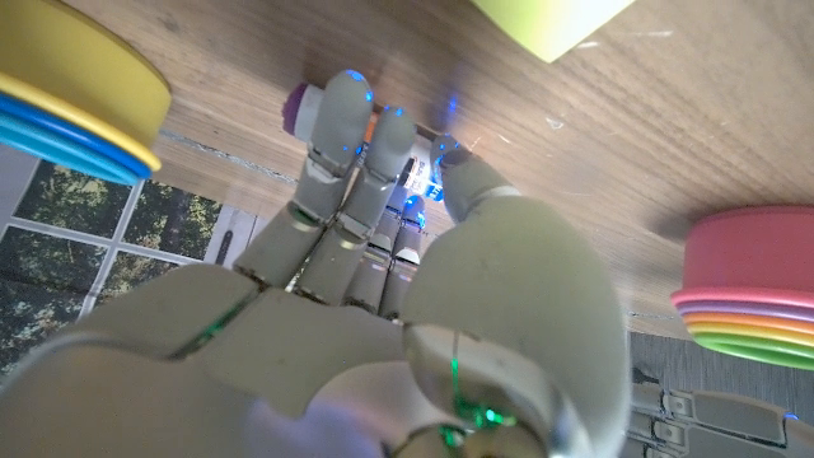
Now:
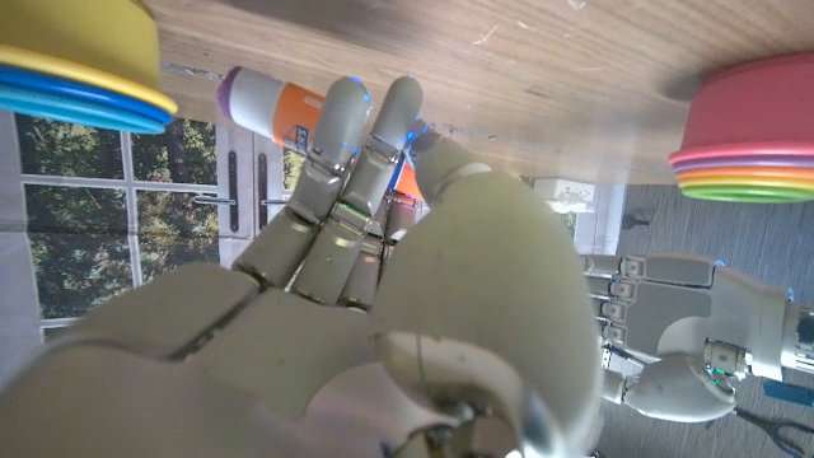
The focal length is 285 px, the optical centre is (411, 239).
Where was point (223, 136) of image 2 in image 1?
[226, 216]
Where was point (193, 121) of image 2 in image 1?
[203, 198]
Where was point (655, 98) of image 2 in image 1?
[646, 235]
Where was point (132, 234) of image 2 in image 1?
[92, 295]
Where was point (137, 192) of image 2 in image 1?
[119, 253]
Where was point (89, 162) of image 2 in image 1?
[85, 216]
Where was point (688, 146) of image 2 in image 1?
[692, 286]
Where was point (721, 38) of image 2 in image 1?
[705, 178]
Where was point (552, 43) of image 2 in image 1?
[536, 162]
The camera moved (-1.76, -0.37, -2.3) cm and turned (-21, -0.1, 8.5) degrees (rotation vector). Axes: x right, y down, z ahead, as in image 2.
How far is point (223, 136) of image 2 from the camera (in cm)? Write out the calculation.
In image 1: (226, 216)
Lens distortion: small, but non-square pixels can throw off triangulation
Depth by eye ≈ 46.7 cm
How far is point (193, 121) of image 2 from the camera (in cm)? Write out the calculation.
In image 1: (203, 198)
Lens distortion: small, but non-square pixels can throw off triangulation
Depth by eye ≈ 45.0 cm
